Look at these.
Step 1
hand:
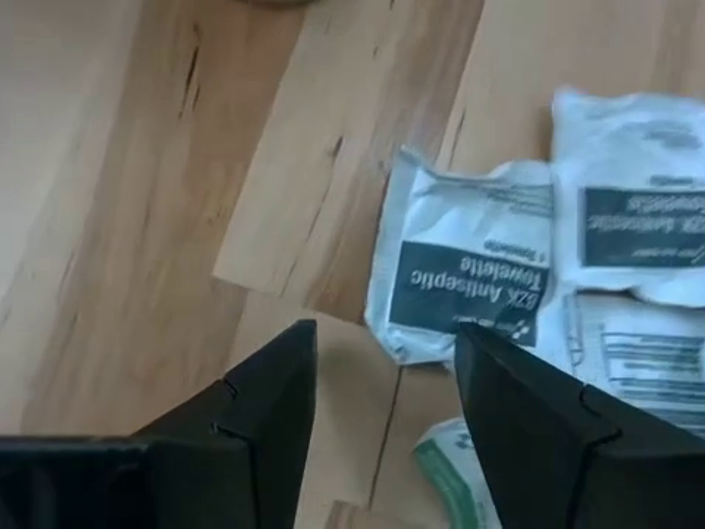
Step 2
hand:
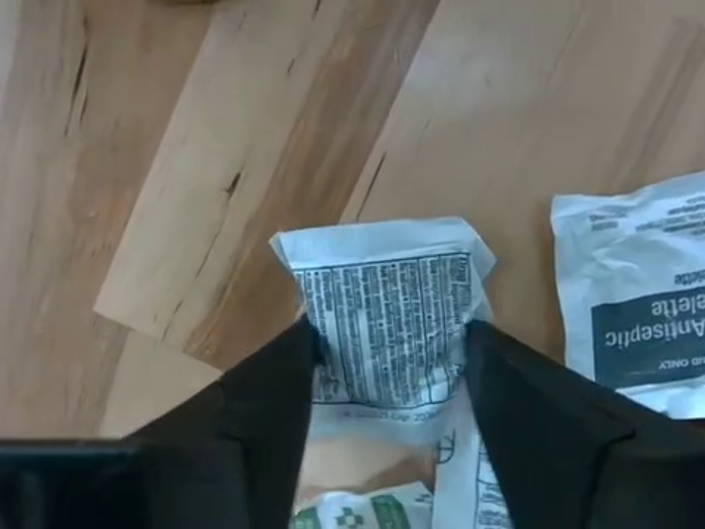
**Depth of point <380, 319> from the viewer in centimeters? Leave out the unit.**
8.9

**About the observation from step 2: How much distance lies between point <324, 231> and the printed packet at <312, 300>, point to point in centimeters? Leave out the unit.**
1.3

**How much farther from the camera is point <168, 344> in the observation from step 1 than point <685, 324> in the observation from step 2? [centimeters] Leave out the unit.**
2.2

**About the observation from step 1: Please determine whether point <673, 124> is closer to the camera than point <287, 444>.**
no

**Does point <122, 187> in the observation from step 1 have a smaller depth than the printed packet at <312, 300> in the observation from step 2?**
no

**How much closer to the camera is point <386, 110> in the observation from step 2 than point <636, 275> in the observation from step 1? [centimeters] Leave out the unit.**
2.8

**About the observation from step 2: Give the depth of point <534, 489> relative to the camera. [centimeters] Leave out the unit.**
7.4

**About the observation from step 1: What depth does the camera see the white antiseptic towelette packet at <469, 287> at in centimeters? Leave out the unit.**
11.2

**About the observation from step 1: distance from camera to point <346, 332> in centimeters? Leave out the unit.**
11.2

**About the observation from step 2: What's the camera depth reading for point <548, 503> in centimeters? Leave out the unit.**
7.0

